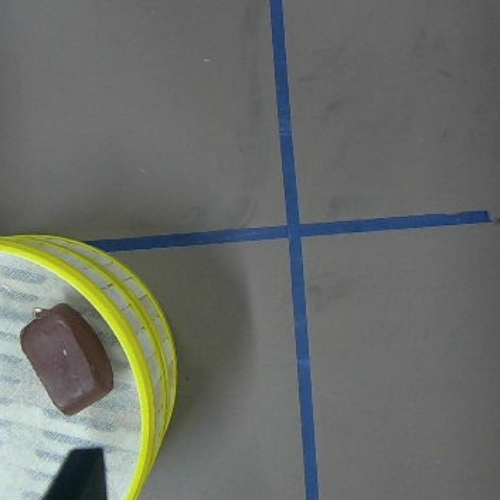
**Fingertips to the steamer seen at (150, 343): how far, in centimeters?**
29.0

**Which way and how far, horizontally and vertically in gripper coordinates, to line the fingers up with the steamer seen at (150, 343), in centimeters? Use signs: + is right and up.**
-8.1, -5.3

